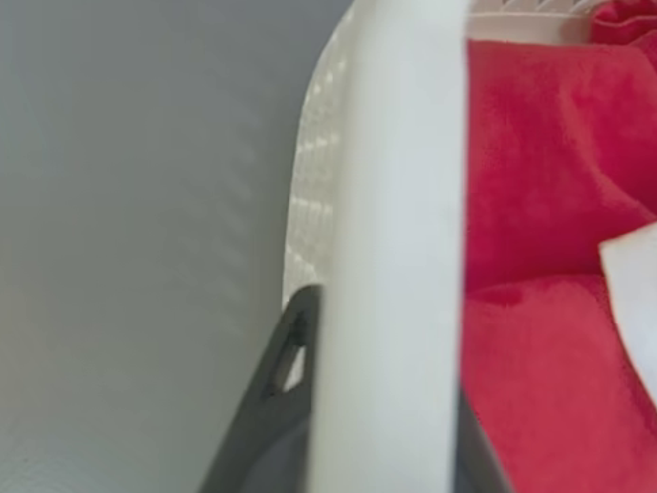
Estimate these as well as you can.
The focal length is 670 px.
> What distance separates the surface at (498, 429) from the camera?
Approximately 13.9 cm
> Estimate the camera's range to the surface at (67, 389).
Approximately 18.9 cm
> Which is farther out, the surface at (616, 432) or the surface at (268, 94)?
The surface at (268, 94)
